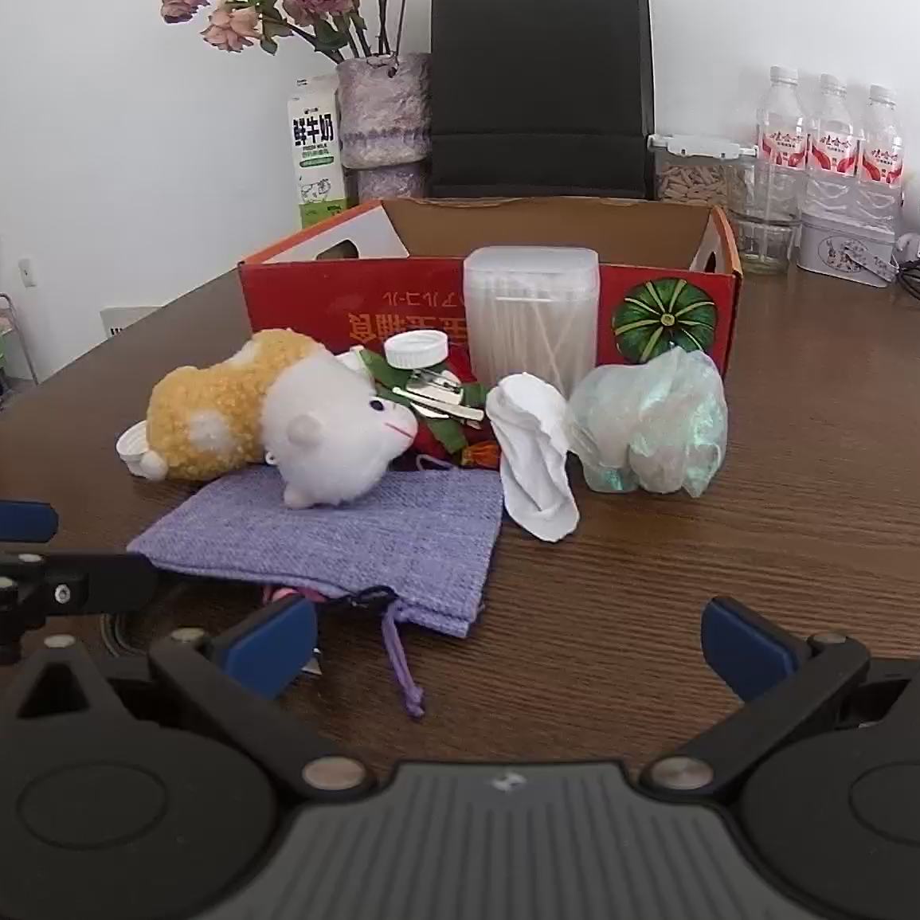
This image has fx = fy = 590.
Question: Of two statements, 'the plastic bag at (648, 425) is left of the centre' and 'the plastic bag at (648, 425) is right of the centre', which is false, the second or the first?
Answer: the first

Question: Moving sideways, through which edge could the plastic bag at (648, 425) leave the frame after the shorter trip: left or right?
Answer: right

